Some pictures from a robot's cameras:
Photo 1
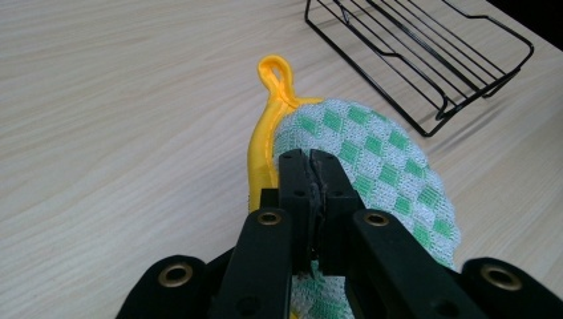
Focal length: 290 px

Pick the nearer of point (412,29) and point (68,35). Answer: Point (68,35)
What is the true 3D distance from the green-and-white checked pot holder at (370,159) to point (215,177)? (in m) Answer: 0.124 m
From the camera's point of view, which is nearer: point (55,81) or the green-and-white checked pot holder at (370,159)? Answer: The green-and-white checked pot holder at (370,159)
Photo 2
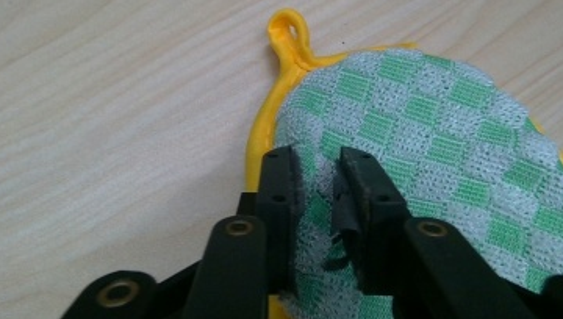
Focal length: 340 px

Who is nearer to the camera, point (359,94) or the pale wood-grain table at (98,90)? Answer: Point (359,94)
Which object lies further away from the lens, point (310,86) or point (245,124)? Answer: Point (245,124)
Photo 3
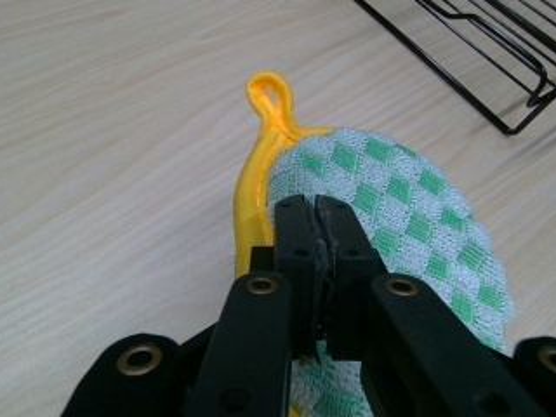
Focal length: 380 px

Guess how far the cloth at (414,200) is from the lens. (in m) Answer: 0.158 m
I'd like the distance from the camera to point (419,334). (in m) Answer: 0.060 m
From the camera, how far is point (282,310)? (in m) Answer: 0.066 m
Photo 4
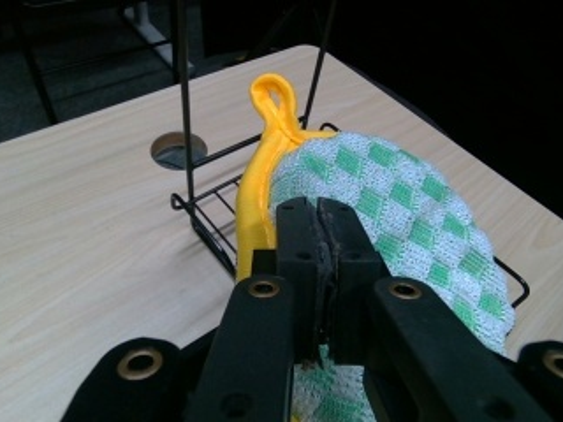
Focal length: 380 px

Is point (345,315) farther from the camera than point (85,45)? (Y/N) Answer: N
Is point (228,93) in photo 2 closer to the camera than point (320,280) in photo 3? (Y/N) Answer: N
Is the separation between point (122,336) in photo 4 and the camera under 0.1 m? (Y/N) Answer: N
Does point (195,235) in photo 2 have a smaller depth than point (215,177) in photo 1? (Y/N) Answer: Y
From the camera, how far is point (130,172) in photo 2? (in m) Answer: 0.128 m
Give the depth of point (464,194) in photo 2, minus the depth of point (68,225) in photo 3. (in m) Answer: -0.110 m
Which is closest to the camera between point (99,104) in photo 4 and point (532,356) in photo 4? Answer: Point (532,356) in photo 4
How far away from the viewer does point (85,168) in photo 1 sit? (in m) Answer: 0.215 m
